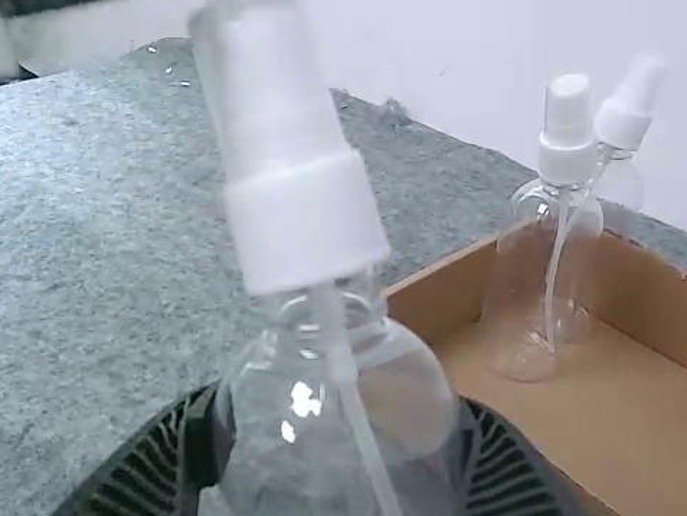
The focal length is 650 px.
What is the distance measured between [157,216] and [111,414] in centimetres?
14.2

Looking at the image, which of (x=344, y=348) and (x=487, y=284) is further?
(x=487, y=284)

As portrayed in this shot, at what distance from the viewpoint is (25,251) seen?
1.145 feet

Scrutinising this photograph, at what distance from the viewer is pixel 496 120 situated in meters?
0.57

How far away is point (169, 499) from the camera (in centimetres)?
9.6

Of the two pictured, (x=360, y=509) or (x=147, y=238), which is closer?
(x=360, y=509)

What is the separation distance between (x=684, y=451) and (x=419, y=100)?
1.363ft

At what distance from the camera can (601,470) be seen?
0.27 m

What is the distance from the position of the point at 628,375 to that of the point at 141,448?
278 millimetres

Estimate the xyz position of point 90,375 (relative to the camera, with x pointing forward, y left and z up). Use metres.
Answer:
(0.287, 0.113, -0.052)

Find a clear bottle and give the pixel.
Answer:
(333, 431)

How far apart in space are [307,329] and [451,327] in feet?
0.81

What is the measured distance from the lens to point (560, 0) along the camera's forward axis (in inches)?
19.63

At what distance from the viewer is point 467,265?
0.33 meters

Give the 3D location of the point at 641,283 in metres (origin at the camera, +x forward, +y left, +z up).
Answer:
(0.339, -0.154, -0.013)

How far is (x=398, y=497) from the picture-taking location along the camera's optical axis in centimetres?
10.5

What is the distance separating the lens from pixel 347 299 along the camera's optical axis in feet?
0.33

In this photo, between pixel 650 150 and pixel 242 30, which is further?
pixel 650 150
